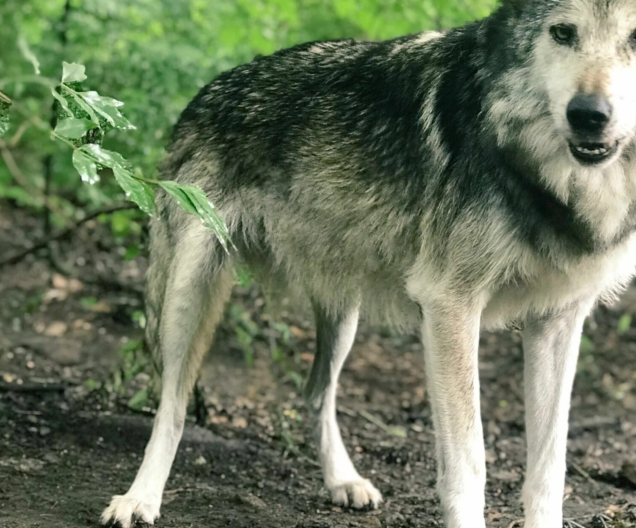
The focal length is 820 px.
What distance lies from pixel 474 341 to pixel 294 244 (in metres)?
1.07

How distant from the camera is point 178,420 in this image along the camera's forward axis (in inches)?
145

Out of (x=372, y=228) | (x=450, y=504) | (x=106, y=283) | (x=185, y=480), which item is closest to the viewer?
(x=450, y=504)

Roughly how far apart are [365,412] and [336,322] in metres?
1.31

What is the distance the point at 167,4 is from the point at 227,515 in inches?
172

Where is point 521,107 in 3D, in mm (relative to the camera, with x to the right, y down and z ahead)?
(687, -529, 2731)

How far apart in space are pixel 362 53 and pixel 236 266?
113 cm

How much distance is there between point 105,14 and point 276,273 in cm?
300

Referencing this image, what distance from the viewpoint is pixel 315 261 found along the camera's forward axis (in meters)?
3.64

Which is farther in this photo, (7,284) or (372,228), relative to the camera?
(7,284)

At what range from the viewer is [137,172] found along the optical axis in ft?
7.72

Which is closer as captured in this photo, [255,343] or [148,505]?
[148,505]

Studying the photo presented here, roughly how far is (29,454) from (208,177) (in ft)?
5.16

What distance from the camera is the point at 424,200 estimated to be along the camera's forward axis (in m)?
3.09

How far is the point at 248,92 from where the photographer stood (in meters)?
3.81

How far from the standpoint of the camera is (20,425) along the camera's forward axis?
421 centimetres

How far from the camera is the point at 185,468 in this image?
412 cm

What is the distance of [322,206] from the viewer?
349 centimetres

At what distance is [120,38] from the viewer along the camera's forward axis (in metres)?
6.01

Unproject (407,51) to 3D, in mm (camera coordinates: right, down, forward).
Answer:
(374, -885, 3388)

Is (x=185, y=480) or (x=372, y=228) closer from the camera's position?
(x=372, y=228)

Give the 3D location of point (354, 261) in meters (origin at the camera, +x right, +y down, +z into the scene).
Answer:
(0.15, -0.01, 3.50)

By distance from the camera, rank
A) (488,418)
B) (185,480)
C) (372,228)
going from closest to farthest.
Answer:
(372,228) → (185,480) → (488,418)
